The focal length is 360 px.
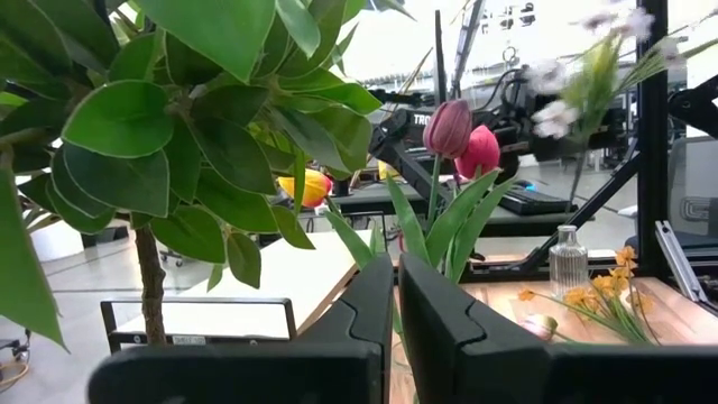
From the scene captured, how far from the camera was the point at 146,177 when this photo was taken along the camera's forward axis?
0.081m

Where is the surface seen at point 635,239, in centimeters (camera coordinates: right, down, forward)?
(50.7, 6.4, 66.6)

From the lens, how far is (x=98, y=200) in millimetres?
78

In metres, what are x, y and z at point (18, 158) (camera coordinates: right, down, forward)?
(-0.090, -0.012, 0.094)

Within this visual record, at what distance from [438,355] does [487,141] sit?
264 mm

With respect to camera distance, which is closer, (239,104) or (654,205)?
(239,104)

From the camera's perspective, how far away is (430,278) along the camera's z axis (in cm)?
8.5

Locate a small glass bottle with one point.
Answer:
(569, 260)

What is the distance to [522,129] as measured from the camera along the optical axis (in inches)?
23.55

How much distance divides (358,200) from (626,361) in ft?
3.503

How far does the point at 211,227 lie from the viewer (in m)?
0.122

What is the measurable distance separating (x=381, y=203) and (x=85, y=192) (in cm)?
100.1

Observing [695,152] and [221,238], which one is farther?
[695,152]

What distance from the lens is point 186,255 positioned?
4.63 inches

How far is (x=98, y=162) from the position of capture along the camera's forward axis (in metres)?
0.079

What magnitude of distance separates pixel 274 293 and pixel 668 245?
65.5 cm

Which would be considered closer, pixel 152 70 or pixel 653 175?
pixel 152 70

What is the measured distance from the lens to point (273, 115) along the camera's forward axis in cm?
11.3
